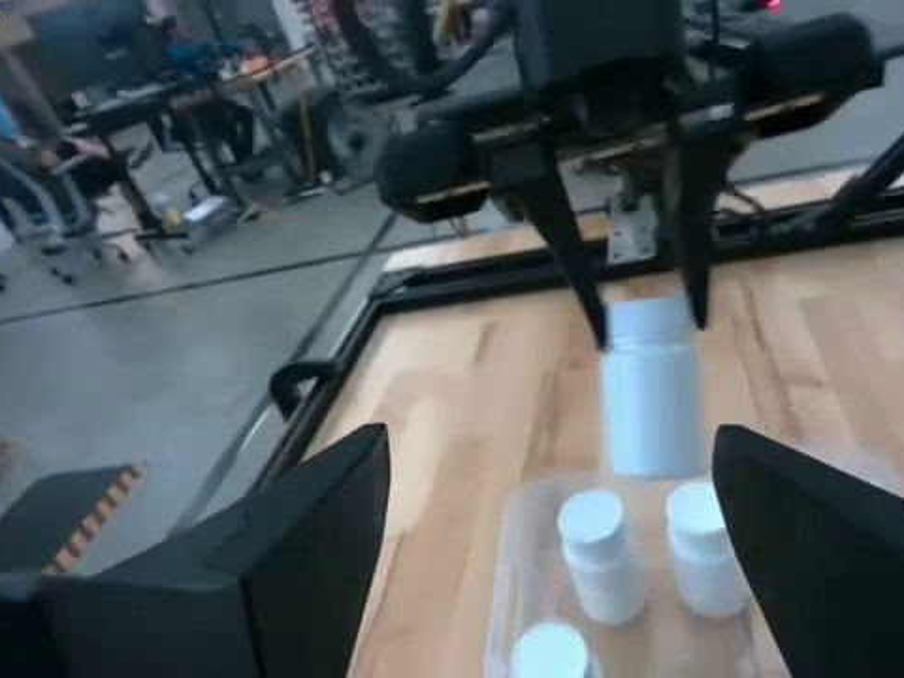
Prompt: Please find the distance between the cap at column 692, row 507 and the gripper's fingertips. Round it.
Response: 0.23 m.

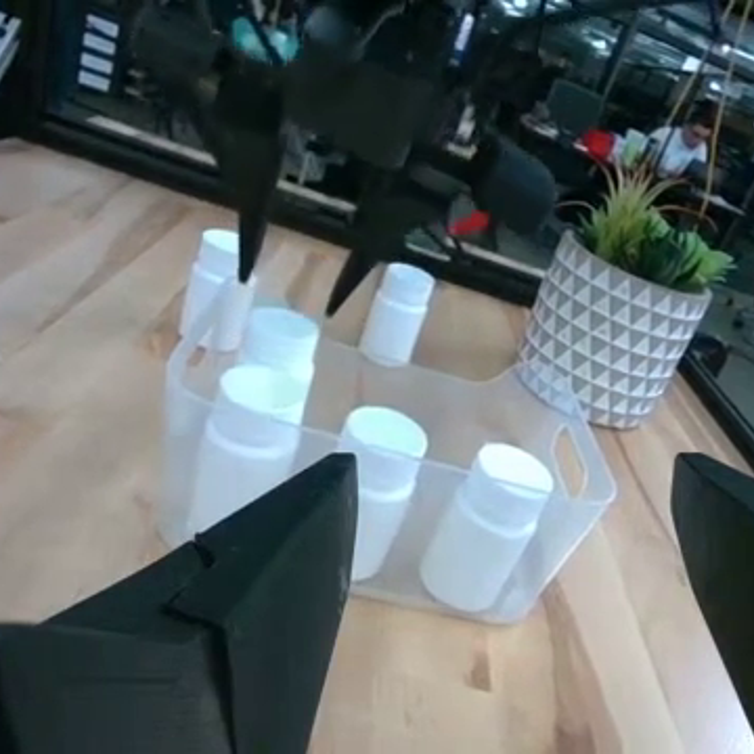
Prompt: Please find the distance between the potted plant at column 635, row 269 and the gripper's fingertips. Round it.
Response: 0.44 m.

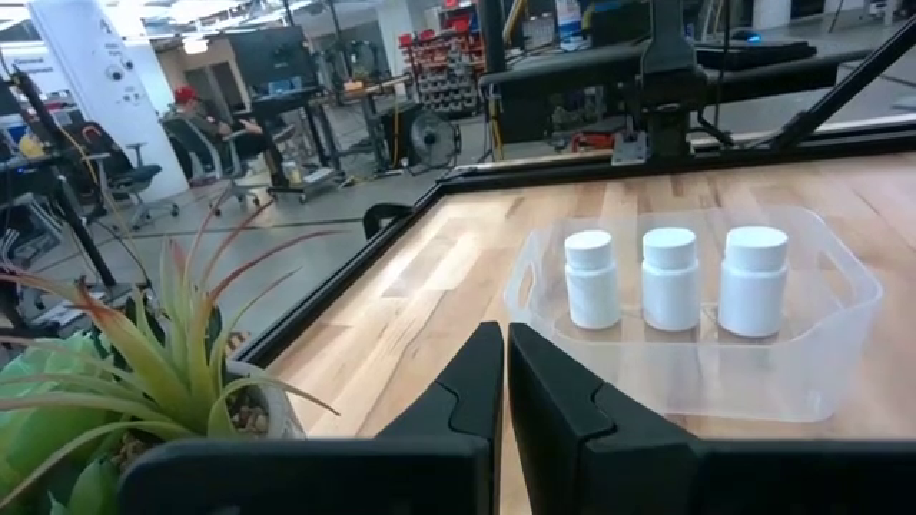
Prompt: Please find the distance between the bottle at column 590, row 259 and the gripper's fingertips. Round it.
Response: 0.26 m.

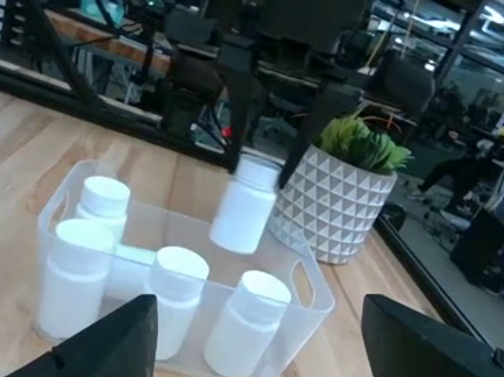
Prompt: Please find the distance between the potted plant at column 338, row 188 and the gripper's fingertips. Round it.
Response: 0.42 m.

